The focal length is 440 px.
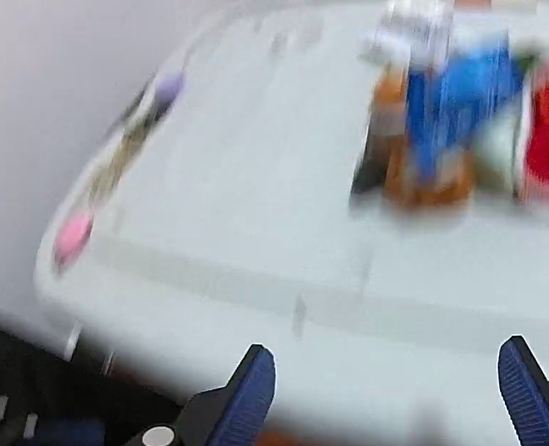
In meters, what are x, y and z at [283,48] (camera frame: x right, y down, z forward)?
(0.003, -0.182, 0.436)

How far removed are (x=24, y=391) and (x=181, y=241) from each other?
0.600 ft

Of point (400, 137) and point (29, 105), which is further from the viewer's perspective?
point (29, 105)

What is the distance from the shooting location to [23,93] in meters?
0.588

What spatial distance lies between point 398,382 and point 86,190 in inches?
14.05

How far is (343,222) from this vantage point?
0.274 meters

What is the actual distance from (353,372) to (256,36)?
39.5 cm

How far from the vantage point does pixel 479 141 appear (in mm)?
221

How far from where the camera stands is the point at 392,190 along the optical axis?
250 mm

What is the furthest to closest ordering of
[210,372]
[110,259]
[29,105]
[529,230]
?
[29,105], [110,259], [210,372], [529,230]

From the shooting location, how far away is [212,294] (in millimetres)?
283

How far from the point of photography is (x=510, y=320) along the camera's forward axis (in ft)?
0.637

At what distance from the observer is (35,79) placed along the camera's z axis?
0.601 m

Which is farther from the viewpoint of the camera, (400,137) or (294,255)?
(294,255)

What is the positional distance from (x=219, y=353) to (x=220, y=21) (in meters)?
0.449

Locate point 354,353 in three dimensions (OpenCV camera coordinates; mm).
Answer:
(40, 69, 221)

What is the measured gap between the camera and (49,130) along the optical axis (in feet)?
2.114

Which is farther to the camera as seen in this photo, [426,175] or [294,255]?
[294,255]

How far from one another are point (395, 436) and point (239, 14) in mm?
522

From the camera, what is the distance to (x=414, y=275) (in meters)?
0.233

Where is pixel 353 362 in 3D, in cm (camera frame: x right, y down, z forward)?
(3.9, 7.3, 21.8)

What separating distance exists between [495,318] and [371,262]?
7.9 centimetres

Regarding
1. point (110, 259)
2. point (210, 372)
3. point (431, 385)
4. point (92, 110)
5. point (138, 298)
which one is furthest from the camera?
point (92, 110)
